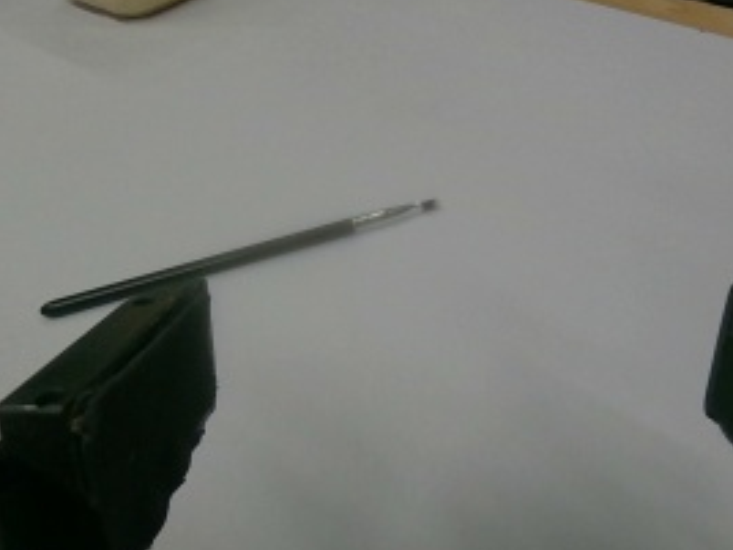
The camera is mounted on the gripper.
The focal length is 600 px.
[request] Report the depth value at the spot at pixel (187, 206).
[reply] Around 25.3 centimeters.
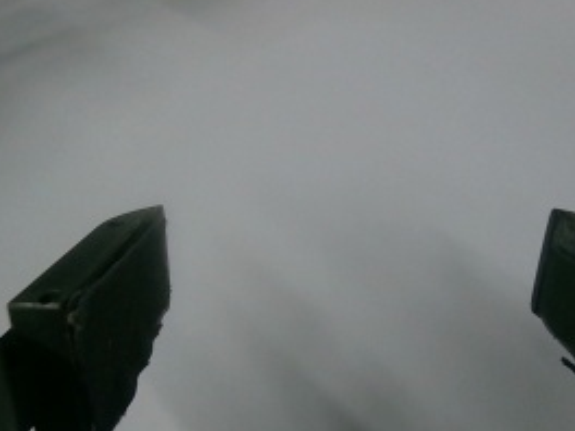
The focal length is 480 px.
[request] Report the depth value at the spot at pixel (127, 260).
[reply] Around 7.8 centimeters.
